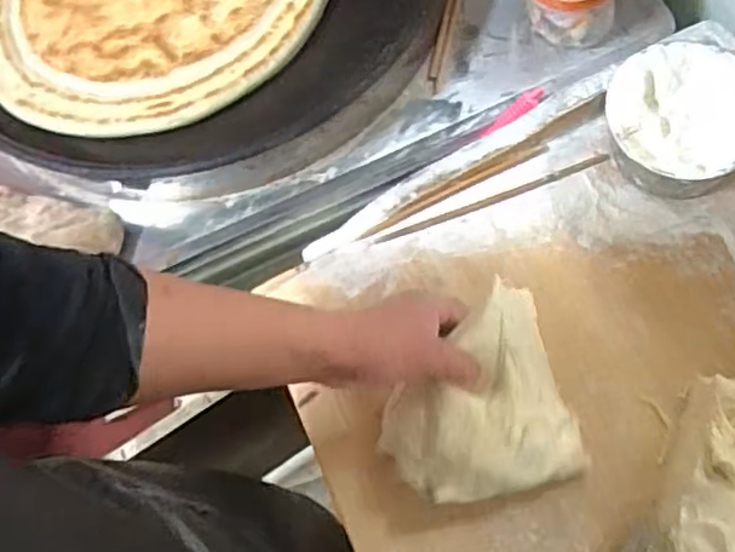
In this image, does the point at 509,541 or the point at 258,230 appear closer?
the point at 509,541

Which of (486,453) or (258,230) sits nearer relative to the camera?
(486,453)

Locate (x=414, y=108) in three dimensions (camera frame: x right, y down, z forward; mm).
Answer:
(49, -173, 708)

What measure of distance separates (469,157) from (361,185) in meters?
0.11

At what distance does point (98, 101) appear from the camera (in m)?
0.73

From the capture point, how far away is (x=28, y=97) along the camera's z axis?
74.0 cm

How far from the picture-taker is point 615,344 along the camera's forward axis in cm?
58.6

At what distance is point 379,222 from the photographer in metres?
0.67

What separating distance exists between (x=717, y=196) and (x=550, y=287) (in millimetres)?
178

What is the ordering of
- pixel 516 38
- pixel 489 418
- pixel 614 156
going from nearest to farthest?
pixel 489 418, pixel 614 156, pixel 516 38

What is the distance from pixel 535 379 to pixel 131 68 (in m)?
0.51

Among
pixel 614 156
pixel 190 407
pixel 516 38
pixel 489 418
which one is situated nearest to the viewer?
pixel 489 418

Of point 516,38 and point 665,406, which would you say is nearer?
point 665,406

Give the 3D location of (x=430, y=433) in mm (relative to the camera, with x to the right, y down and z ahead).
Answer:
(49, 116, 536)

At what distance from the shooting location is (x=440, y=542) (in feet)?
1.90

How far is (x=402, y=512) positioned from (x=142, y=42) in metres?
0.52

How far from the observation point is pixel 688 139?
57.1 cm

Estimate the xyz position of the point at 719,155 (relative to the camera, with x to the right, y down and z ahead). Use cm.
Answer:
(29.5, -10.0, 54.4)

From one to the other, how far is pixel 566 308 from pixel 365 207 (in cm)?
21.4

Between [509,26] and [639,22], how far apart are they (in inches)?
5.35

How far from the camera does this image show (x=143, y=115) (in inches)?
28.25

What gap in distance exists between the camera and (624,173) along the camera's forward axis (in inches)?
24.58

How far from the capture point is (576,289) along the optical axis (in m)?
0.60
